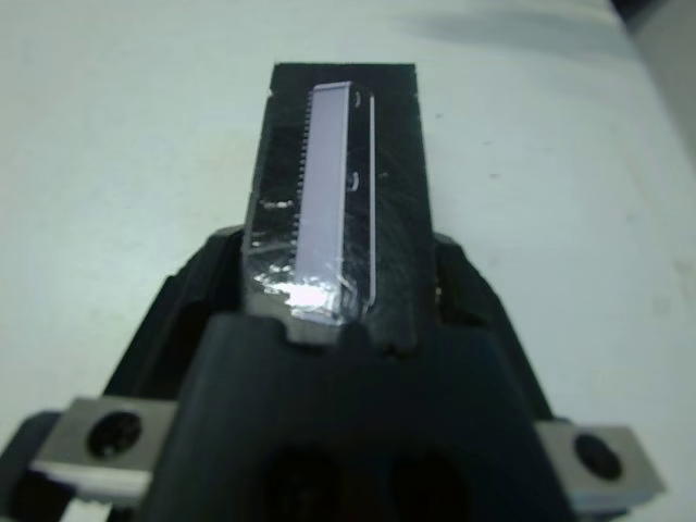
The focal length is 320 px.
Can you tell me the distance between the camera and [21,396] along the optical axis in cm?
11.3

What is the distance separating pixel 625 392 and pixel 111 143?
10.29 inches

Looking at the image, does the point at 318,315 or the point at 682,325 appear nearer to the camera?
the point at 318,315

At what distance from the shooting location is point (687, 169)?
0.629ft

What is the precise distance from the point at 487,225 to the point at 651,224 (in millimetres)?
96

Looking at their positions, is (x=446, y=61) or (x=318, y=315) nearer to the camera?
(x=318, y=315)

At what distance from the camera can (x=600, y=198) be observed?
0.564 ft

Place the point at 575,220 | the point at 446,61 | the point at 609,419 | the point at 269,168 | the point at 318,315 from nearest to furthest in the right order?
the point at 318,315, the point at 269,168, the point at 609,419, the point at 575,220, the point at 446,61

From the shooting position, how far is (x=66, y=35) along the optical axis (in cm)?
19.0

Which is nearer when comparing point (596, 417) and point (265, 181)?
point (265, 181)

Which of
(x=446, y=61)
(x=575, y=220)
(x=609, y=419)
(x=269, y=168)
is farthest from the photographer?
(x=446, y=61)

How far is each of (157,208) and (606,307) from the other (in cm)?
21.1

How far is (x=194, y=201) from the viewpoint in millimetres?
152

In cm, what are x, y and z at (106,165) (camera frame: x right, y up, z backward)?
(-10.9, 4.7, -15.6)

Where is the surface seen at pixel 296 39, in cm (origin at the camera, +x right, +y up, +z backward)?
(-2.2, 14.8, -21.2)

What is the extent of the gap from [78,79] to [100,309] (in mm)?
140

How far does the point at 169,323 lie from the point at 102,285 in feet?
0.275

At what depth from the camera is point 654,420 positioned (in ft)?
0.414

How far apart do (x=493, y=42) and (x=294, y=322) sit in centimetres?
26.2

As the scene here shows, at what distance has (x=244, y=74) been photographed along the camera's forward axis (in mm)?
192

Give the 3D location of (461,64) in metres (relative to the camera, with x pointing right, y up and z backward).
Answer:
(0.089, 0.133, -0.215)

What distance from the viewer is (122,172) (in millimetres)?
156

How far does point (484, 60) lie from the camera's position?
0.219m
